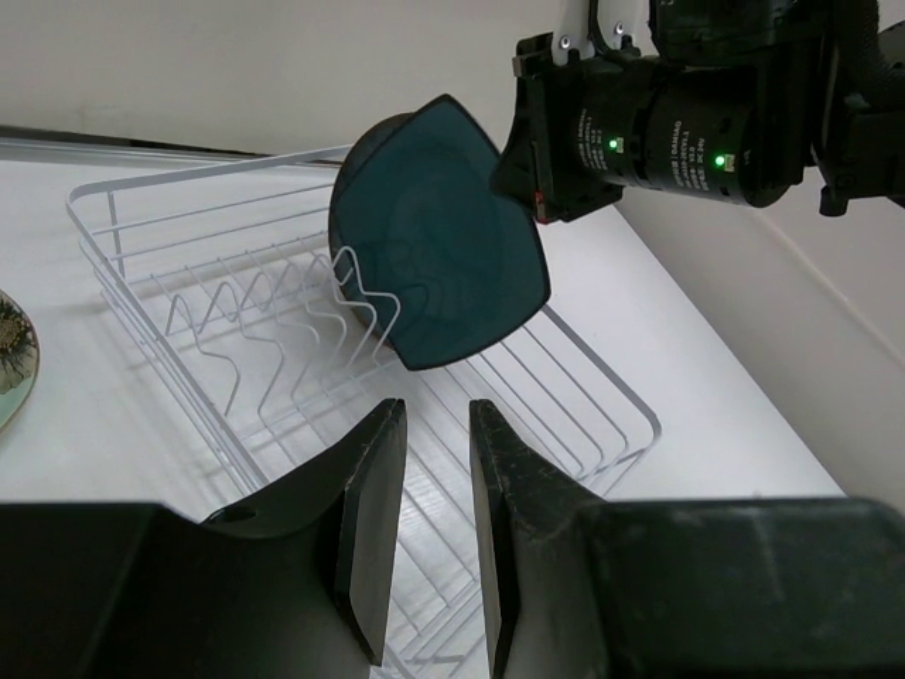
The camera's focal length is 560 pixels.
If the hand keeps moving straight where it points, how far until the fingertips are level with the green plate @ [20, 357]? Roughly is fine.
16 cm
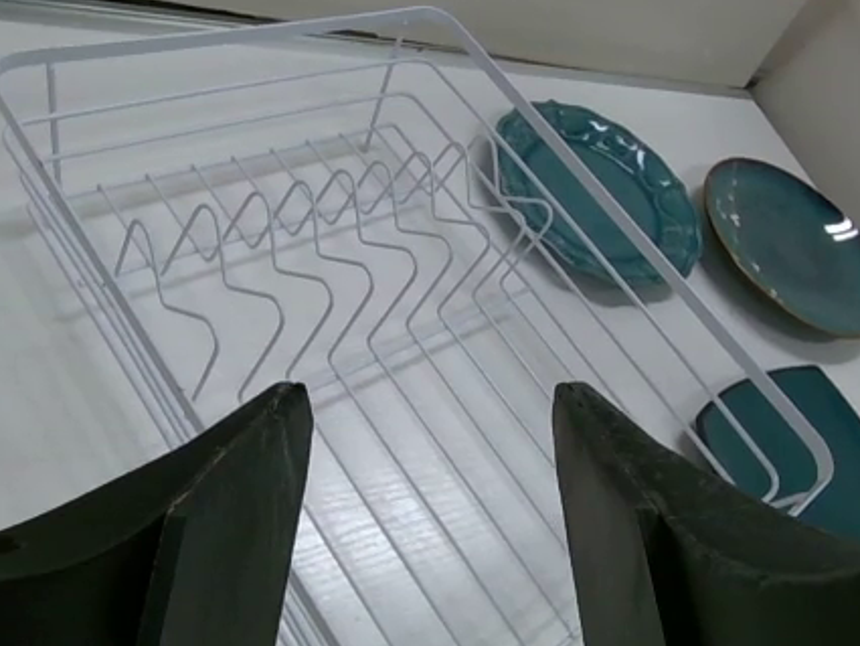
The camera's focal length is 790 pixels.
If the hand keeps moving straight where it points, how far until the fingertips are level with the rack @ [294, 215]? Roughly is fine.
31 cm
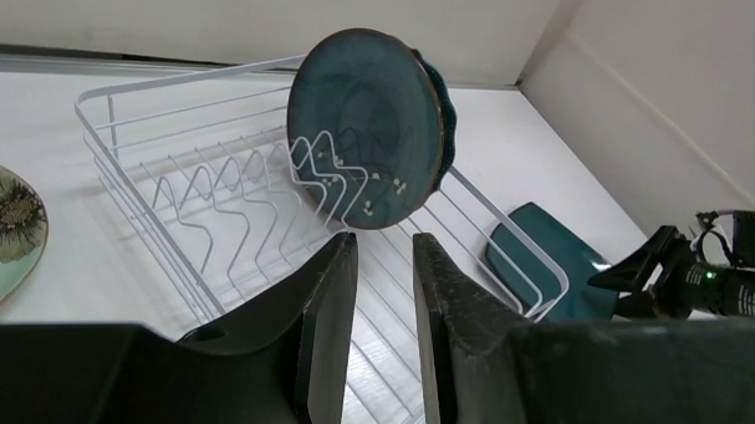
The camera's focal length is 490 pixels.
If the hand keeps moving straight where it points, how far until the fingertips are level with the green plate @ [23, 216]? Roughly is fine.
16 cm
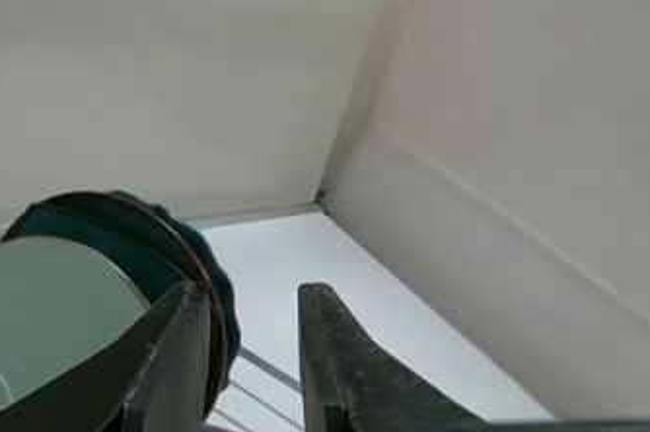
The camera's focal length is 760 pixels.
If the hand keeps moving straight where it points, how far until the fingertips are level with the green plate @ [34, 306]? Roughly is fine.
20 cm
